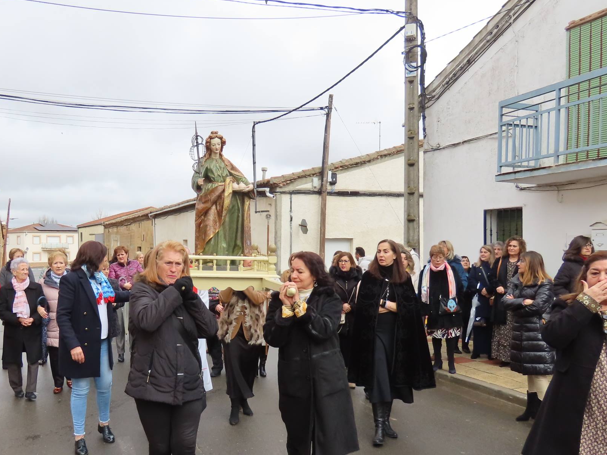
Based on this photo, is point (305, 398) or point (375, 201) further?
point (375, 201)

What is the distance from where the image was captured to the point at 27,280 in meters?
6.01

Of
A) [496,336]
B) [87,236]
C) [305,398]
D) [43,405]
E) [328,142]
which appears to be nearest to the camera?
[305,398]

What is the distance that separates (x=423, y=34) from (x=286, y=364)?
735 cm

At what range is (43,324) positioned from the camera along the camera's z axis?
6.26 m

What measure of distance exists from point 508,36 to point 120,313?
8.48 m

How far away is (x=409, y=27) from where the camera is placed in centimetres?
933

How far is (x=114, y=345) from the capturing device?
951 cm

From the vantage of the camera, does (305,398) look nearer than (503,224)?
Yes

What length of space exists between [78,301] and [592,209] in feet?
26.9

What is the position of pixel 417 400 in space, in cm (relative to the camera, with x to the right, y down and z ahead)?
(124, 192, 612)

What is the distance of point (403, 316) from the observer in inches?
191

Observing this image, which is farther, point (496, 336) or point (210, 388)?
point (496, 336)

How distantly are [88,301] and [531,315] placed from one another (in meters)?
4.04

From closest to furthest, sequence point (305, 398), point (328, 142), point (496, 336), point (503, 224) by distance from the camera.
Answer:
point (305, 398) → point (496, 336) → point (503, 224) → point (328, 142)

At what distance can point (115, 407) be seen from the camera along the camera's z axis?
5.62m

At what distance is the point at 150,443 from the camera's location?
3046mm

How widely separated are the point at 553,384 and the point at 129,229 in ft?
99.7

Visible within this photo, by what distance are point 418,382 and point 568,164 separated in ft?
17.4

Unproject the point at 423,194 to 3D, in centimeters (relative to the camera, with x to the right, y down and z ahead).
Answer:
(258, -70, 1246)

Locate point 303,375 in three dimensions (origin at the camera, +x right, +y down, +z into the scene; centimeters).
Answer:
(0, 89, 328)

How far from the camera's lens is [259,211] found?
1959 cm

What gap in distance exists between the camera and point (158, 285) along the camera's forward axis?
3.19m
